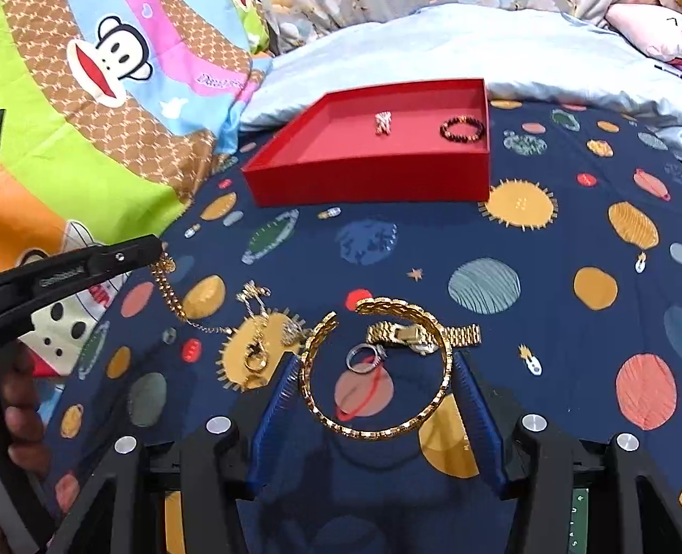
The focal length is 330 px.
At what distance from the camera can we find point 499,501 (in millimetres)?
121

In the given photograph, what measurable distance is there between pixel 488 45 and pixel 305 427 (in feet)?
2.662

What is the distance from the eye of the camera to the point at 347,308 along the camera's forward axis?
0.761ft

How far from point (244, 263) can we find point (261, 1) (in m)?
1.080

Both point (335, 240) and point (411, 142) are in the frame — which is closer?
point (335, 240)

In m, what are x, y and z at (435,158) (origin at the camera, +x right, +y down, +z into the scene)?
(0.073, -0.094, 0.246)

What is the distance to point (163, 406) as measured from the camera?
0.706 feet

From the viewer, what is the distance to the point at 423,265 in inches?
9.31

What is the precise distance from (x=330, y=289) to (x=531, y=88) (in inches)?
16.72

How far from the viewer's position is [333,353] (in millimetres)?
210

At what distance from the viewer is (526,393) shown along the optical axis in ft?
0.502

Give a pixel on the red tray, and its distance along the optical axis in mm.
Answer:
(375, 181), 283 mm

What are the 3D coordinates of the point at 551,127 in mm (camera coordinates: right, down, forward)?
(260, -191, 329)

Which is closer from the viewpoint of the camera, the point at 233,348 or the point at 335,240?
the point at 233,348

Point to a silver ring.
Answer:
(362, 359)

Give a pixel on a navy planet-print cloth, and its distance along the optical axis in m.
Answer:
(591, 346), 0.154 m

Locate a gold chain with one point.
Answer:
(173, 295)

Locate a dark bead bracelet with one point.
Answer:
[463, 128]

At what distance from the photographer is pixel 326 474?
15.7 cm

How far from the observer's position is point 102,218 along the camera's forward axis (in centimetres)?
33.9

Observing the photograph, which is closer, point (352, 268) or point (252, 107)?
point (352, 268)

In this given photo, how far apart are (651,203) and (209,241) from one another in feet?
1.494

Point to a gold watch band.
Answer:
(421, 335)
